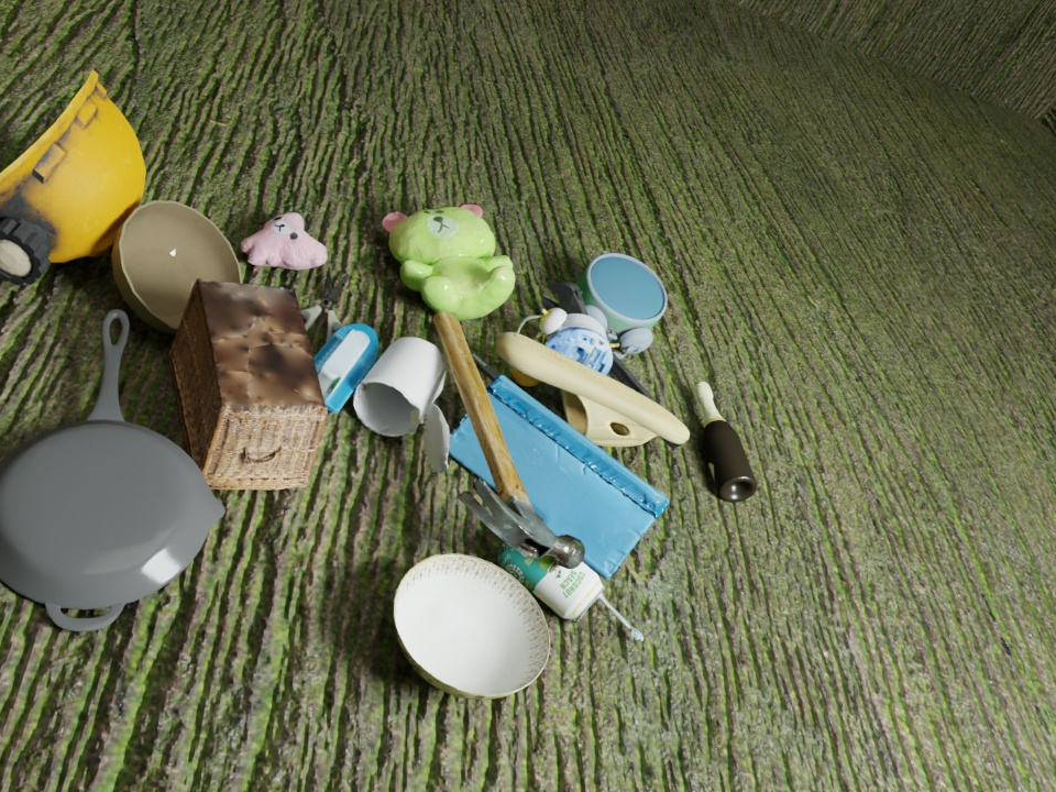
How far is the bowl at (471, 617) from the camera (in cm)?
89.1
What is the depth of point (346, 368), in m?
1.06
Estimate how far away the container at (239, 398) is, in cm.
99.4
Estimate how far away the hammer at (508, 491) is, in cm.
102.6
